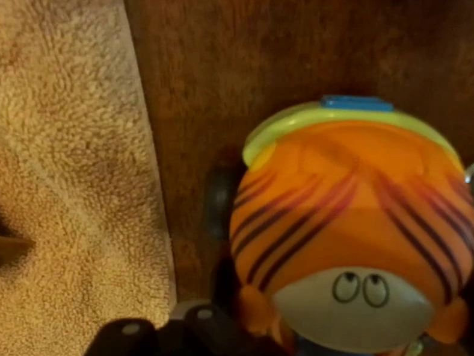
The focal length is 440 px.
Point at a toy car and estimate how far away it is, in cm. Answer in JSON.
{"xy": [357, 222], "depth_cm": 11.9}
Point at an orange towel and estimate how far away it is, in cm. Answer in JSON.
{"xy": [68, 198], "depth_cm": 17.7}
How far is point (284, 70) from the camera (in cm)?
16.2
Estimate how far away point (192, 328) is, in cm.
11.4
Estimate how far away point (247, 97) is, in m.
0.167
